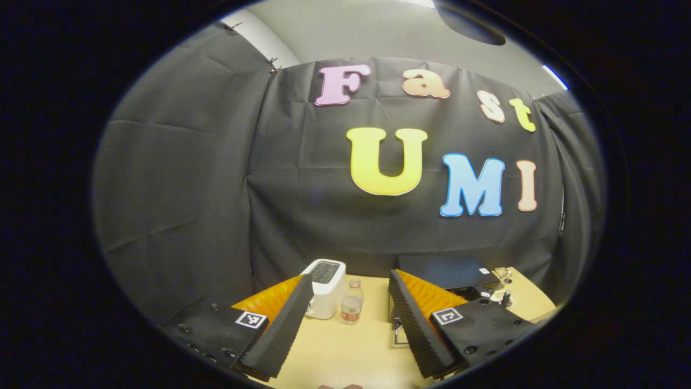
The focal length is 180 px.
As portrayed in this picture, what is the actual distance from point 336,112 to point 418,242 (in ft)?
2.636

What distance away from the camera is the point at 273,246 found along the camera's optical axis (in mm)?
810

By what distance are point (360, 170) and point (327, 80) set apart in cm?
64.2

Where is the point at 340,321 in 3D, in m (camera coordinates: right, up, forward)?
(-0.017, -0.484, 0.447)

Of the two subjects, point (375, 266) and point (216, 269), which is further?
point (375, 266)

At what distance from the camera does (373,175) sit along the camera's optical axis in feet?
2.393

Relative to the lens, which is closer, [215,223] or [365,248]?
[215,223]

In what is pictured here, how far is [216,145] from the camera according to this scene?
54.2 centimetres

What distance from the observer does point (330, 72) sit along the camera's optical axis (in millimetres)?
764

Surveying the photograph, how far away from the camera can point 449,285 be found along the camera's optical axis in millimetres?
374

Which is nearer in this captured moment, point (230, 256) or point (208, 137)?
point (208, 137)

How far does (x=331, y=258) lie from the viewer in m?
0.790

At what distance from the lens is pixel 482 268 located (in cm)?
42.0

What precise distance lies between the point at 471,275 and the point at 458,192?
429mm

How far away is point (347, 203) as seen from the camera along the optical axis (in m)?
0.755

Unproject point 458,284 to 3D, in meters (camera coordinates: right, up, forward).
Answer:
(0.335, -0.297, 0.366)

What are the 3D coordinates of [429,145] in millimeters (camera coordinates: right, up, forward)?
(380, 264, 687)

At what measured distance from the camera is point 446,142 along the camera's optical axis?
671 millimetres

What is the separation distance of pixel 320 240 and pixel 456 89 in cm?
118.0

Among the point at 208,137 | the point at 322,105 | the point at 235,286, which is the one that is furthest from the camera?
the point at 322,105

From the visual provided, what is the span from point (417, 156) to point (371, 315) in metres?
0.750

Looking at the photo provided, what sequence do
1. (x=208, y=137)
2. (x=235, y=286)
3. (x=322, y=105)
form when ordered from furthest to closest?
(x=322, y=105), (x=235, y=286), (x=208, y=137)

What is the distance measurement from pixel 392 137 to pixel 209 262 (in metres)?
1.014
